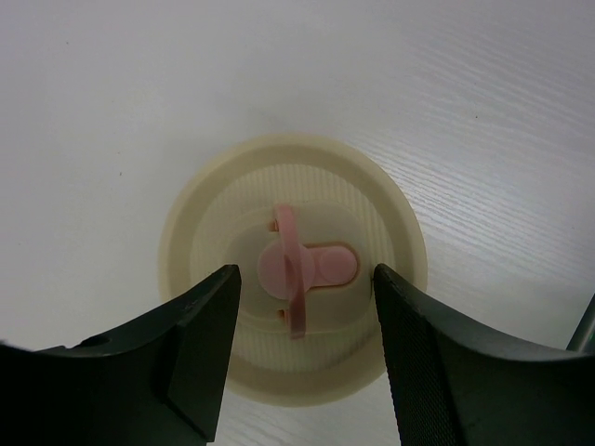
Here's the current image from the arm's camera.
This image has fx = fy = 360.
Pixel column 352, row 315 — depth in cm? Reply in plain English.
It's roughly 14.9 centimetres from the lens.

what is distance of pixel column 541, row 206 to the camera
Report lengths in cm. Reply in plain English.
It's roughly 19.7 centimetres from the lens.

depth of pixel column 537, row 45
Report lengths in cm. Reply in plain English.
Estimated at 19.8 centimetres.

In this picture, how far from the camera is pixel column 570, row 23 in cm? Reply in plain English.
Estimated at 19.6 centimetres.

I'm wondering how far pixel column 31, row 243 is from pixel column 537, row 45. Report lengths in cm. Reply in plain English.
About 32.5 centimetres, straight-line.

